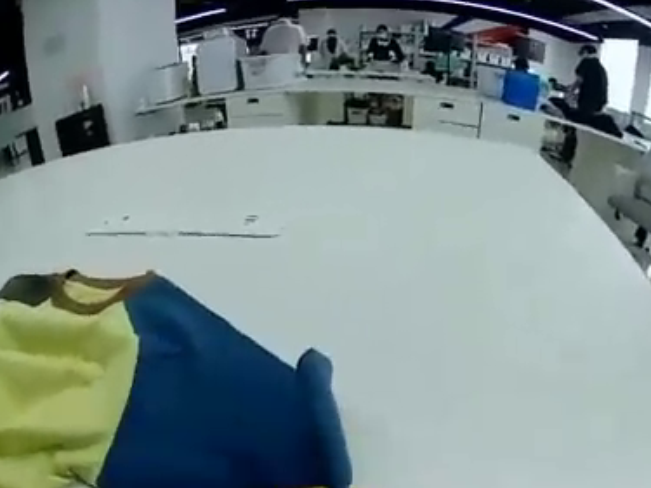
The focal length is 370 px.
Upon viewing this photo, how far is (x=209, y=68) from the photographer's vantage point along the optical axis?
2.145 m

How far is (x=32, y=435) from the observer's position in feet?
0.496

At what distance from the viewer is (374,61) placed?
4798mm

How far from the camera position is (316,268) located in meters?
0.331

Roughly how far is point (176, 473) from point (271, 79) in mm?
2335

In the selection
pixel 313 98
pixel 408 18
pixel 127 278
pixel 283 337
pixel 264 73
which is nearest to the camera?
pixel 283 337

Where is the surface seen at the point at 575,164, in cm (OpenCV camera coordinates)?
(228.9, -86.7, 280.1)

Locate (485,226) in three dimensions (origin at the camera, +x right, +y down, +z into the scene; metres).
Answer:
(0.185, -0.026, 0.401)

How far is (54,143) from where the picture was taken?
239.2 cm

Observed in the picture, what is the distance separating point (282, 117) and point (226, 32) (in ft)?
2.325

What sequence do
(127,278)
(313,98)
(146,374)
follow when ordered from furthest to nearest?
(313,98), (127,278), (146,374)

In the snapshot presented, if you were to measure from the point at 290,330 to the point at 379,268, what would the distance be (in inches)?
4.24

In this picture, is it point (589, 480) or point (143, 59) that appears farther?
point (143, 59)

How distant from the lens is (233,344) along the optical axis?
0.742 ft

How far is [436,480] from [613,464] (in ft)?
0.392

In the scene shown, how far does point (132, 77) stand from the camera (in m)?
2.389

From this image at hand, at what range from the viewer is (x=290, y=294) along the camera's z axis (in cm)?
29.9

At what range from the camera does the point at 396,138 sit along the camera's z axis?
73.6 centimetres

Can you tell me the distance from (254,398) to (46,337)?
0.178 metres

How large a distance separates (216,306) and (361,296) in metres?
0.120

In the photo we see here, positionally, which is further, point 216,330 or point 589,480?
point 216,330

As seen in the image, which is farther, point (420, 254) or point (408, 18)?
point (408, 18)

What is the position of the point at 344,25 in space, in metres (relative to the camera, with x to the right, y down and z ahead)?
(0.274, -3.450, 4.975)
